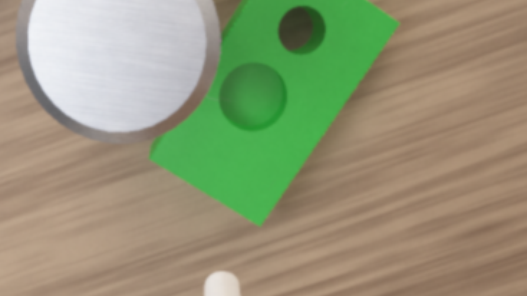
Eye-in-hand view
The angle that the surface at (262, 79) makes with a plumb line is 90 deg.
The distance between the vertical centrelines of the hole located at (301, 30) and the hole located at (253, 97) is 0.03 meters.
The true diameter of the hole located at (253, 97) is 0.03 meters.
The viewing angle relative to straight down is 14 deg.
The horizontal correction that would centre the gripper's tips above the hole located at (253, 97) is 0.05 meters.
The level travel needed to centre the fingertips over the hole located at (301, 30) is 0.08 meters.
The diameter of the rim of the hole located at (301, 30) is 0.02 meters.
